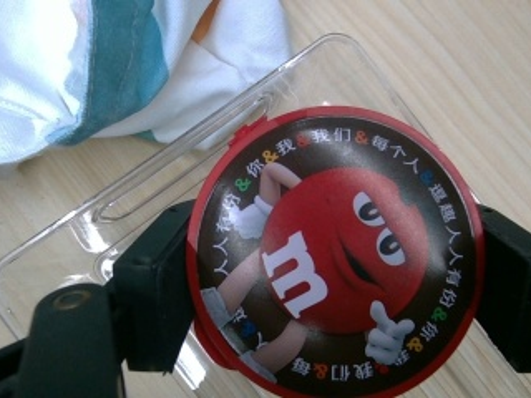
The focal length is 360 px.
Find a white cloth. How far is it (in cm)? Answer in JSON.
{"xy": [68, 70], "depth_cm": 14.5}
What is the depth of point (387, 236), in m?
0.069
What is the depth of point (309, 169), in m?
0.070
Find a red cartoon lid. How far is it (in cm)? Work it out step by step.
Pixel: (336, 239)
Endpoints: (188, 251), (482, 251)
Apparent size = 482 − 188 = 294 px
True size ≈ 5.7 cm
Depth = focal length × true size ÷ apparent size = 360 × 5.7 ÷ 294 = 7.0 cm
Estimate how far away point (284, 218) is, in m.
0.069
